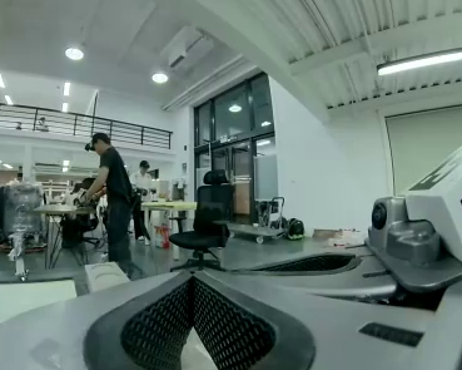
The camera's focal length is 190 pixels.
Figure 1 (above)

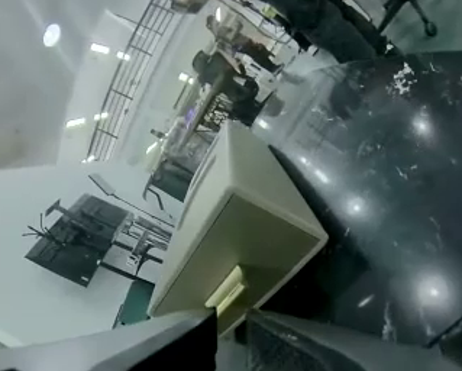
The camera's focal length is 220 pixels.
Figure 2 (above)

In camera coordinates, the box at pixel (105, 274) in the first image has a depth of 0.49 m.
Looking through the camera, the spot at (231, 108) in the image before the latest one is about 5.65 m away.
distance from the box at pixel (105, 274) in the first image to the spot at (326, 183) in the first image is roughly 4.10 m
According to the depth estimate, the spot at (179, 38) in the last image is 4.68 m from the camera.
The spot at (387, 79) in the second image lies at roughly 0.14 m from the camera.
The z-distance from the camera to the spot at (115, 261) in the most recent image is 2.01 m.
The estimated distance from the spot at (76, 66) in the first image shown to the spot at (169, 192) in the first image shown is 5.24 m.
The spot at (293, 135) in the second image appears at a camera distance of 0.26 m.
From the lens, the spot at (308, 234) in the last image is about 0.11 m away.
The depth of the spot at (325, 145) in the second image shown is 0.19 m.
